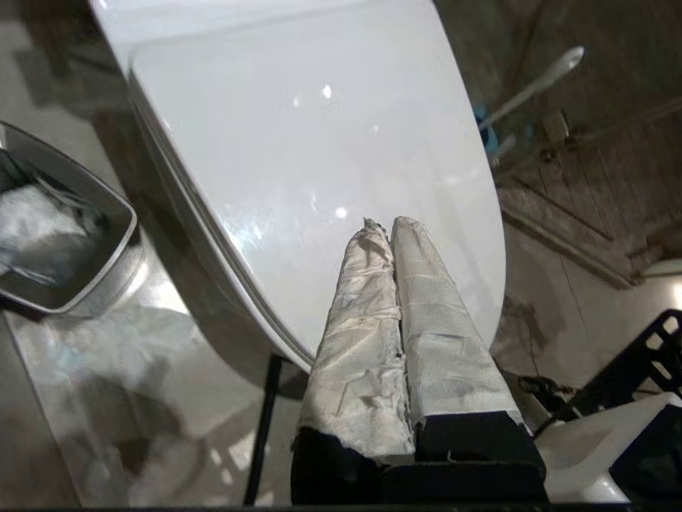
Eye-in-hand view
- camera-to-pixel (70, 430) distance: 81.7 cm
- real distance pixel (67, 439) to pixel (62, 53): 75.0 cm
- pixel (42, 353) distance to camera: 82.3 cm
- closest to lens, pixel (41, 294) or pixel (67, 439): Pixel (41, 294)
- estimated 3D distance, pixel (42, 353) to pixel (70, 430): 14.7 cm
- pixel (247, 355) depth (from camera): 92.1 cm
